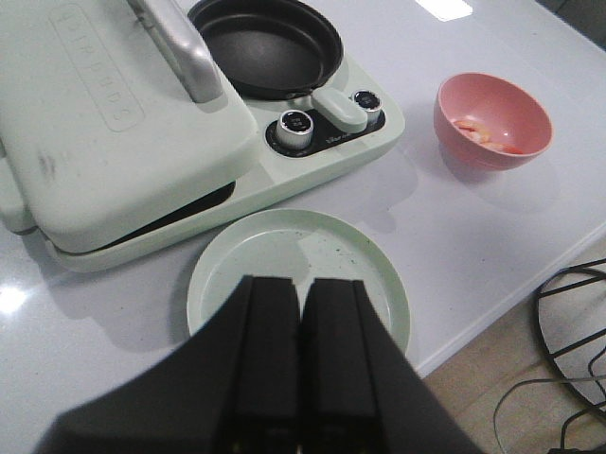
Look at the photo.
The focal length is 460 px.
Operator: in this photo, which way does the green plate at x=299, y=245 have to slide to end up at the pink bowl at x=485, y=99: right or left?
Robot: right
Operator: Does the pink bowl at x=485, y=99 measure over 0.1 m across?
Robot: Yes
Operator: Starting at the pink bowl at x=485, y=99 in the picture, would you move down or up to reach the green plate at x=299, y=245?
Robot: down
